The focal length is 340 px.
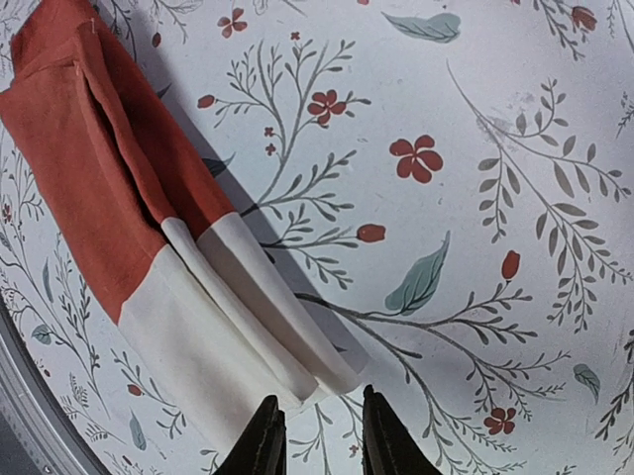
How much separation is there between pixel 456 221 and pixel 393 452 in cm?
7.3

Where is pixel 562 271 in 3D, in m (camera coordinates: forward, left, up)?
(0.096, -0.084, -0.013)

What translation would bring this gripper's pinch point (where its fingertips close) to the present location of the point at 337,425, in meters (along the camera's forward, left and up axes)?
(0.028, -0.006, -0.024)

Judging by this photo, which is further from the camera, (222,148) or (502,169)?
(222,148)

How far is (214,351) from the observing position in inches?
4.56

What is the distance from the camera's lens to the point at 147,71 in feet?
0.430

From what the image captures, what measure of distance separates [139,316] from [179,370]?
0.088 ft

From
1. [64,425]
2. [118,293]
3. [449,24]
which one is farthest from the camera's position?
[64,425]

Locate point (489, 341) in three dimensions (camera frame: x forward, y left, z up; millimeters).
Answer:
(104, -60, -37)

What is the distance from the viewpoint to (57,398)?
0.580 feet

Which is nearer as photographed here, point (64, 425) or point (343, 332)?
point (343, 332)

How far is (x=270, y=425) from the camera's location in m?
0.075

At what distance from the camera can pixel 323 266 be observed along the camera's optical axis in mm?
117

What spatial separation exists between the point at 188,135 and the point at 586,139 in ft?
0.499

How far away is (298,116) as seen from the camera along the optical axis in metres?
0.115

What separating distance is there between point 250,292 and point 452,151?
82mm

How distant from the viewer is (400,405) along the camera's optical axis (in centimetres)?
11.4

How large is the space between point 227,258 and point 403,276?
0.196 ft

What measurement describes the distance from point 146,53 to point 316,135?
98mm

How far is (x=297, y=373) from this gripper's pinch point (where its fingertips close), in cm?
1.4

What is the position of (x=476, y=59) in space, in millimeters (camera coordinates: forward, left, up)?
(97, -55, 61)

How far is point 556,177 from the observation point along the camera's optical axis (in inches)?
3.70

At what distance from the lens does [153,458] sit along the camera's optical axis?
15.3 centimetres

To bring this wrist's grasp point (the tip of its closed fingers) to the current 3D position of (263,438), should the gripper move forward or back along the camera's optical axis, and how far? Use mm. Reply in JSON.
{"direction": "back", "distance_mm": 25}

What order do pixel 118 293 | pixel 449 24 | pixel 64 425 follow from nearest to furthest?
1. pixel 449 24
2. pixel 118 293
3. pixel 64 425

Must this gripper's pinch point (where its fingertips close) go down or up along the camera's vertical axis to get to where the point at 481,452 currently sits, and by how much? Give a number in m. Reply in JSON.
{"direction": "down", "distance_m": 0.036}
